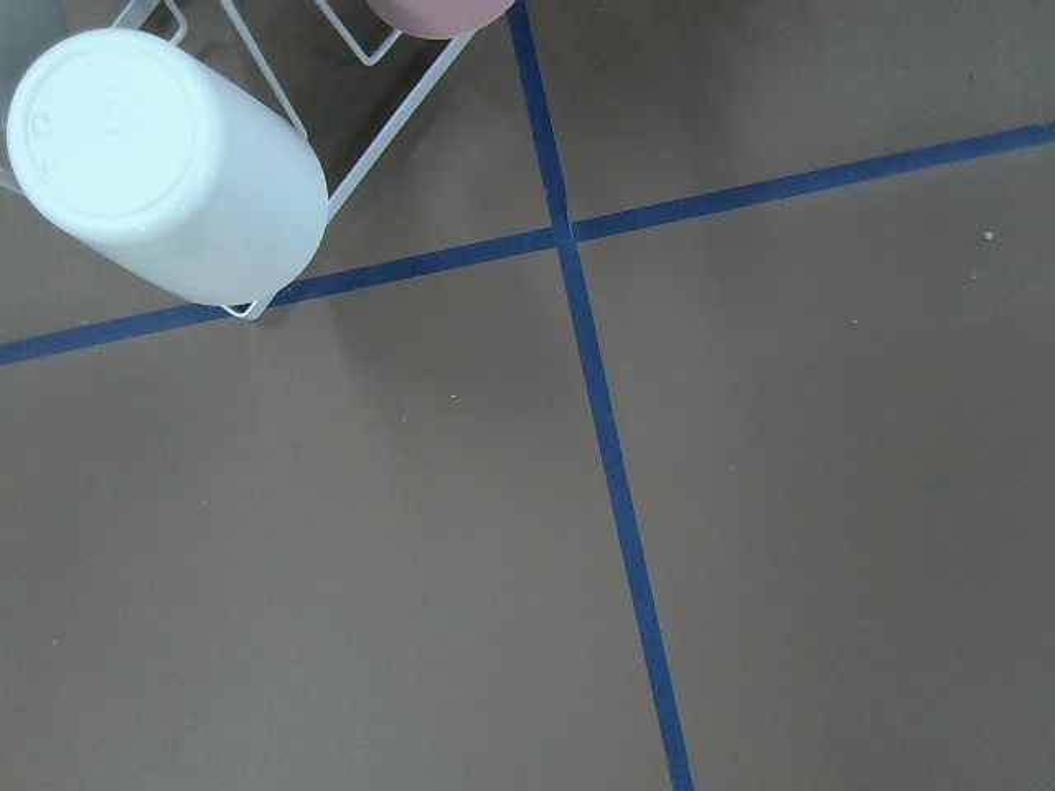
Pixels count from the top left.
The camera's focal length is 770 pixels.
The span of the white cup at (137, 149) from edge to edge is 59 millimetres.
